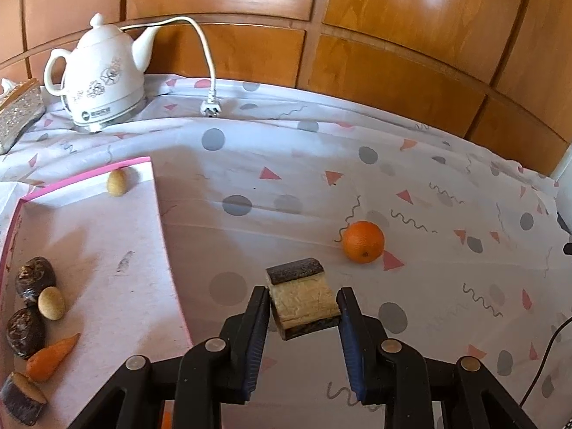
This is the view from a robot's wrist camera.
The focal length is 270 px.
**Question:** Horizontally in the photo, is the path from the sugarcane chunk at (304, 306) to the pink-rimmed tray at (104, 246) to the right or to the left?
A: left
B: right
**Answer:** A

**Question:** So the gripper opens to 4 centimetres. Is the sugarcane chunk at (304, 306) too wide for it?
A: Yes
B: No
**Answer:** B

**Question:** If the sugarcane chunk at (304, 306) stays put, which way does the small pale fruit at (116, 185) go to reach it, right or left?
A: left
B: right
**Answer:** B

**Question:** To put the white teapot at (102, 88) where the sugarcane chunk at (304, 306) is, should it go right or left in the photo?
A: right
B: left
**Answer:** A

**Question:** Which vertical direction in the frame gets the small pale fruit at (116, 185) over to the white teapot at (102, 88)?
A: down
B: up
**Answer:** B

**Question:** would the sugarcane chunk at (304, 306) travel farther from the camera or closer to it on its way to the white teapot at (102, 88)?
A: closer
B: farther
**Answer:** B

